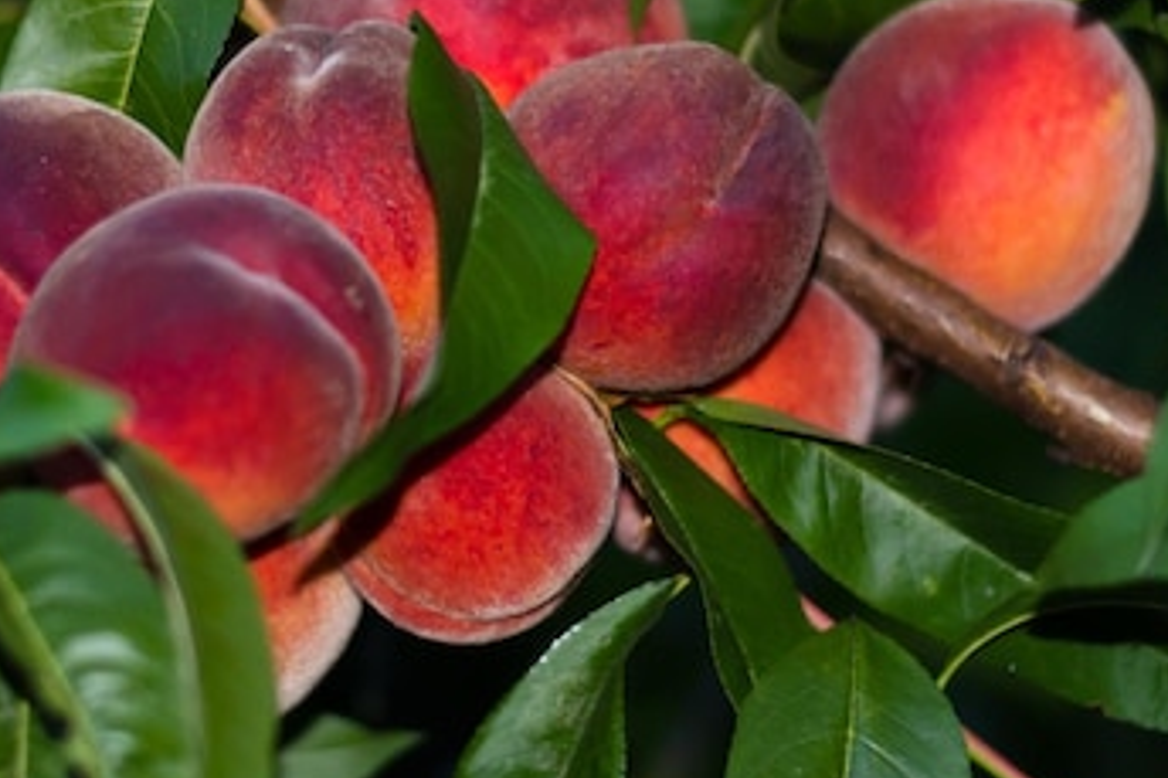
Operator: Camera-to-green leaf at x=477, y=270 range, in inches? Reply in plain English.
Robot: The green leaf at x=477, y=270 lies at roughly 28.6 inches from the camera.
